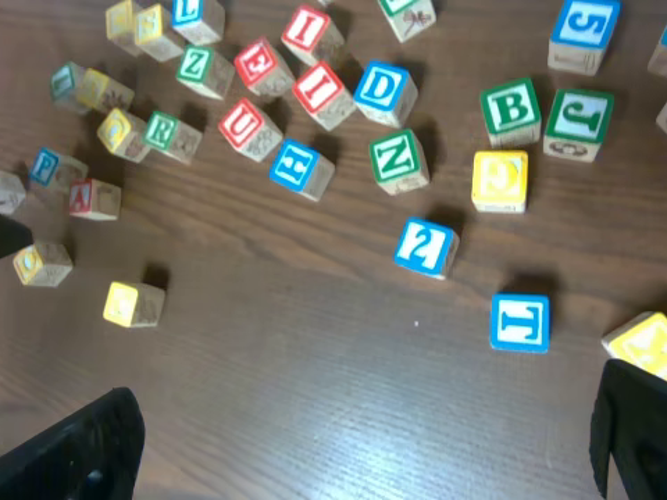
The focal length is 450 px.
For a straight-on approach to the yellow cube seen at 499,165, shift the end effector 8.3 cm to the right and 0.6 cm up.
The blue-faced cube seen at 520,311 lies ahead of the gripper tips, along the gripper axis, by 14.0 cm.
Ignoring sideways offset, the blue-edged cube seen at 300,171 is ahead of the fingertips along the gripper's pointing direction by 23.0 cm.
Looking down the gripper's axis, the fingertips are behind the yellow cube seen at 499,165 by 18.7 cm.
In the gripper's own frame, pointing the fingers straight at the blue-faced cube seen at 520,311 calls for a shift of 9.1 cm to the right and 6.4 cm down.
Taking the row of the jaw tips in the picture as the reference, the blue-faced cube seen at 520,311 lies above it.
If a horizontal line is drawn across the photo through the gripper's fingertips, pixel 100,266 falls above it.
